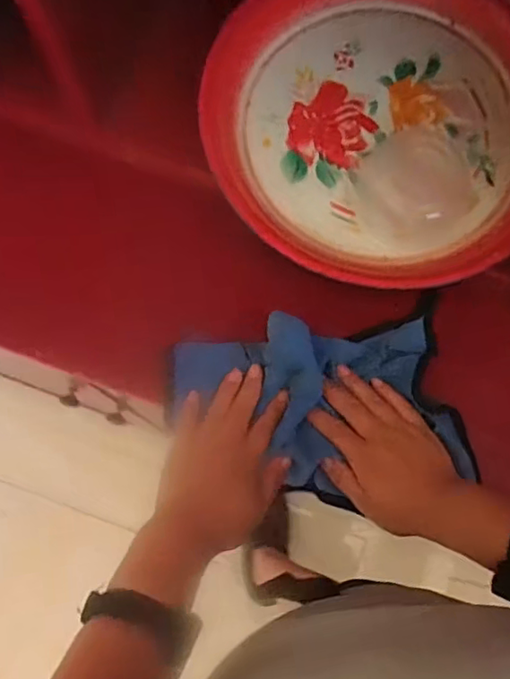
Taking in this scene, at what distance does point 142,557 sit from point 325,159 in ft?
1.30

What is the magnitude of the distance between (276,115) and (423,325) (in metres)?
0.25

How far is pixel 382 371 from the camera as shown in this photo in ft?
1.72

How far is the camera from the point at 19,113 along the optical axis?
63.5cm

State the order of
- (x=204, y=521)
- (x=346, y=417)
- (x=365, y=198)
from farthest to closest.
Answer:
(x=365, y=198) > (x=346, y=417) > (x=204, y=521)

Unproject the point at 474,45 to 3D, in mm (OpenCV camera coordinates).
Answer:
(221, -293, 601)

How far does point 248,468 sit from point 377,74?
0.41 m

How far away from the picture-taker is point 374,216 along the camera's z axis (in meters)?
0.55

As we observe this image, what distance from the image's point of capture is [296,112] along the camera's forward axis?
23.10 inches

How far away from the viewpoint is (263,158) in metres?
0.57

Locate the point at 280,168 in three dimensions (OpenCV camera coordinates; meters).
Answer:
(0.025, -0.162, 0.573)

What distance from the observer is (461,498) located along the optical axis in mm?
466

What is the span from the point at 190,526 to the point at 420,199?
1.126 feet

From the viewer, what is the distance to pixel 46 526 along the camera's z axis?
4.358ft

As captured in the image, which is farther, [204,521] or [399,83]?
[399,83]

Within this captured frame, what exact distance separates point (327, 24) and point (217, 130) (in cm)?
16.6

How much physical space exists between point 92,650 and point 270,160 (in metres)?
0.44

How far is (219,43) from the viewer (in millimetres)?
576

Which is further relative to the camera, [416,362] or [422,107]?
[422,107]

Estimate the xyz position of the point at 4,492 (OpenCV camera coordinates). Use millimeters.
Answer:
(-570, 351, 1330)

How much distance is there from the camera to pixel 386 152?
0.55 meters

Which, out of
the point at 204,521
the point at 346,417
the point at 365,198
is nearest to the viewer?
the point at 204,521

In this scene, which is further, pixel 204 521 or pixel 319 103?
pixel 319 103
